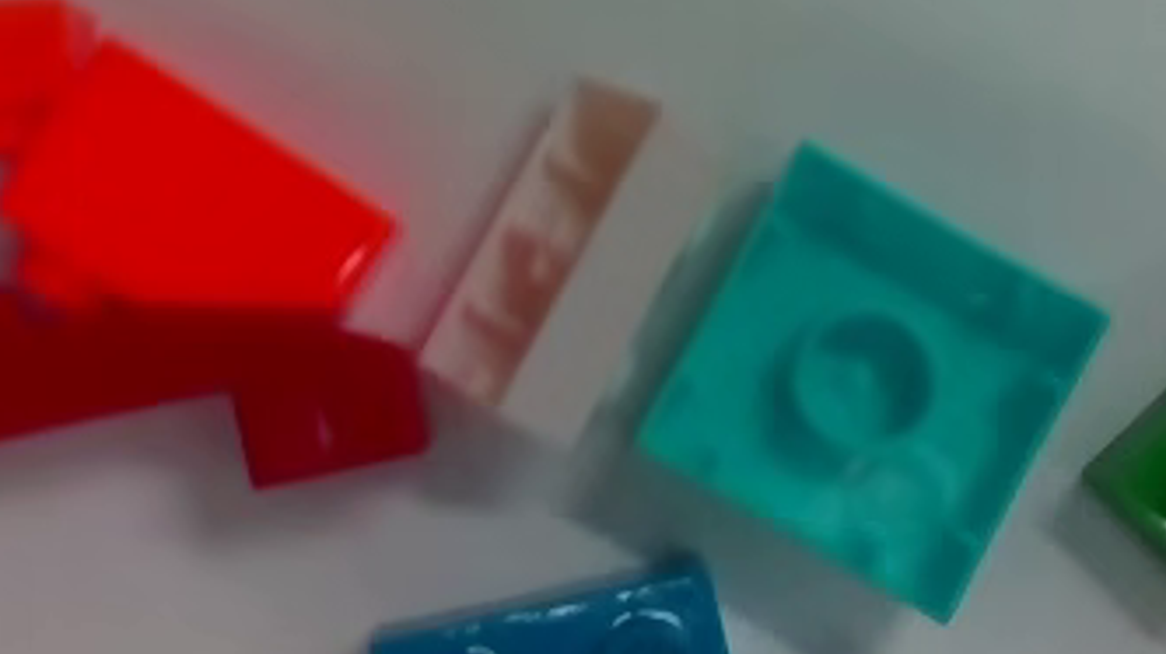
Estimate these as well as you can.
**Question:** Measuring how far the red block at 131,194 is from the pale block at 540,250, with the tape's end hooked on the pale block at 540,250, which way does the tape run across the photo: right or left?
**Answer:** left

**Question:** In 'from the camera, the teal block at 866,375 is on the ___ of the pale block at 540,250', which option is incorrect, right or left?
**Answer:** left

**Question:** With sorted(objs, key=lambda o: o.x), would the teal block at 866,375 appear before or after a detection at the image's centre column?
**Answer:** after

